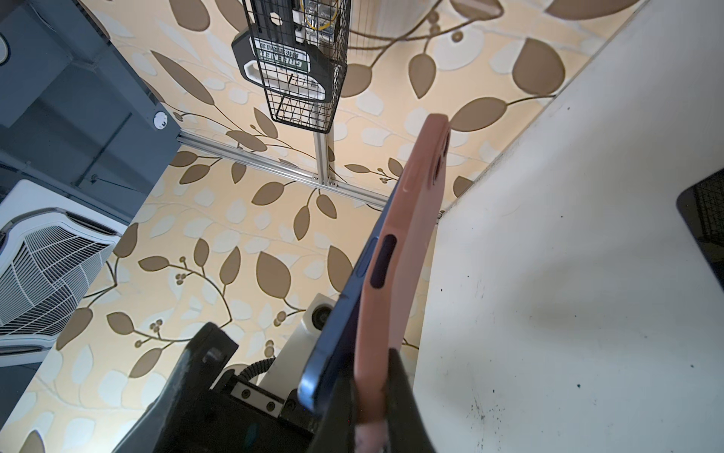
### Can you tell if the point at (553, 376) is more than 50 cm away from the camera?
no

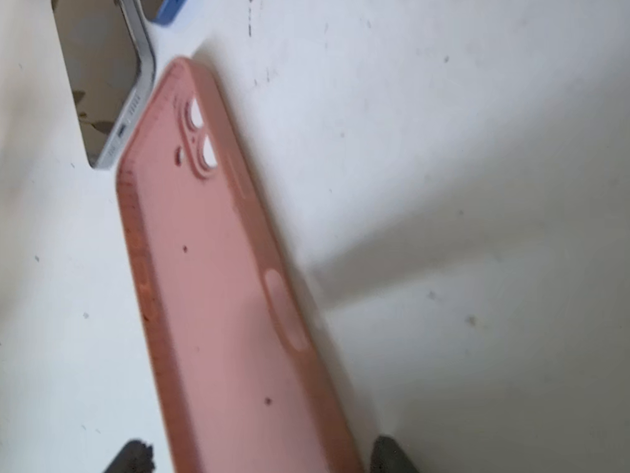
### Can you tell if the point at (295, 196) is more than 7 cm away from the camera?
yes

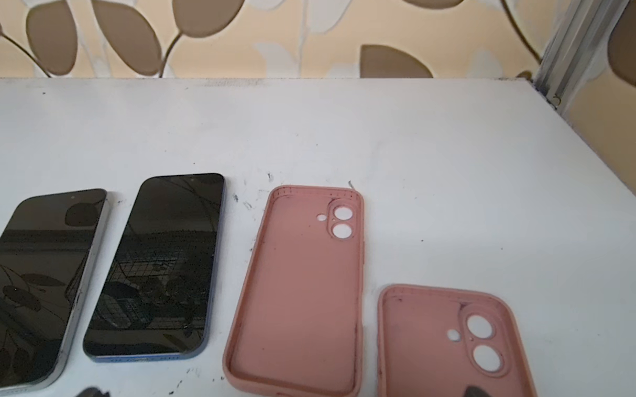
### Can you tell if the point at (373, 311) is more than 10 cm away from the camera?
yes

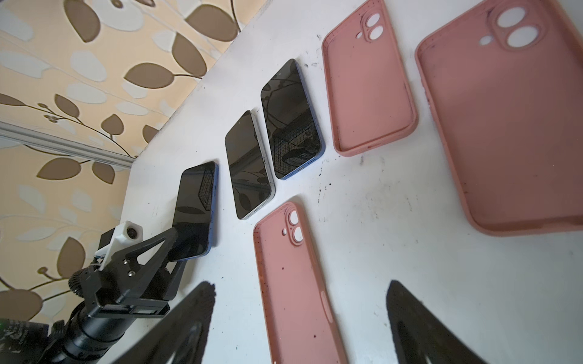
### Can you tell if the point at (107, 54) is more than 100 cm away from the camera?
no

